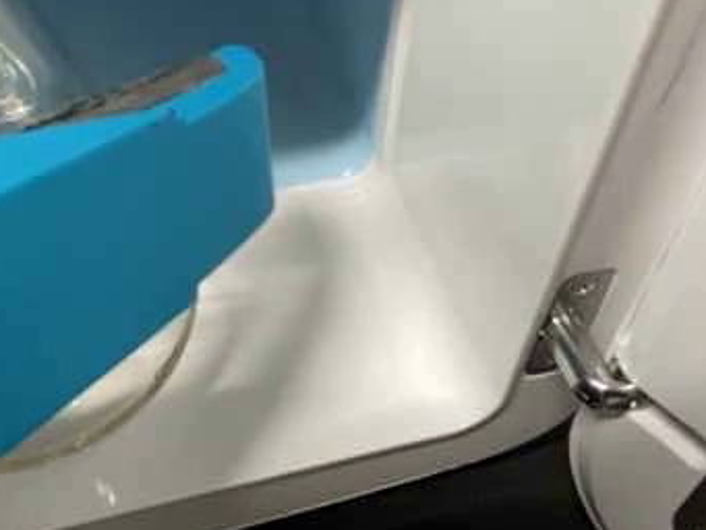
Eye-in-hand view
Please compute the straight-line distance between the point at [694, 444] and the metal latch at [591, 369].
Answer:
0.02 meters.
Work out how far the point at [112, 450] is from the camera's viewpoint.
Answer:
0.18 meters.
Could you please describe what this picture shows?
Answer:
A blue gripper part reaches into a white, open compartment with a blue interior at the back and a shiny metal fitting on the right.
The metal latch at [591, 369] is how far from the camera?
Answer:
0.17 meters.
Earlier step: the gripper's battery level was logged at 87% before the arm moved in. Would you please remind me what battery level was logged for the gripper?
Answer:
87%
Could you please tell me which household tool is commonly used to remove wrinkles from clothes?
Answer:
An iron
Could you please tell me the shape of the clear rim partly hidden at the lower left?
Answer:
Curved, like a circular arc
